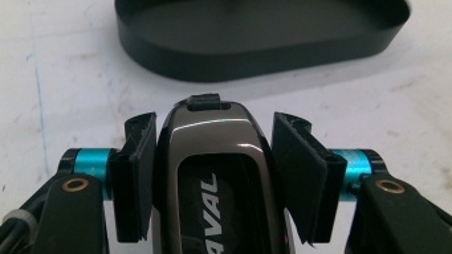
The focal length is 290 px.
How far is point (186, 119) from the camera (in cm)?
10.2
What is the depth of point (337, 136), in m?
0.213
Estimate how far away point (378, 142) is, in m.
0.213
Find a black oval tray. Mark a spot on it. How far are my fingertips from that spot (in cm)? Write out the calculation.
Where the fingertips would meet: pixel (214, 152), depth: about 11.4 cm
Black oval tray: pixel (214, 28), depth: about 29.3 cm
Ahead = object depth - fingertip depth = 29.3 - 11.4 = 17.9 cm
Right of the fingertips: about 1.5 cm
Down from the fingertips: about -11.5 cm
Distance = sqrt(ahead^2 + right^2 + down^2) = sqrt(17.9^2 + 1.5^2 + (-11.5)^2) = 21.3 cm
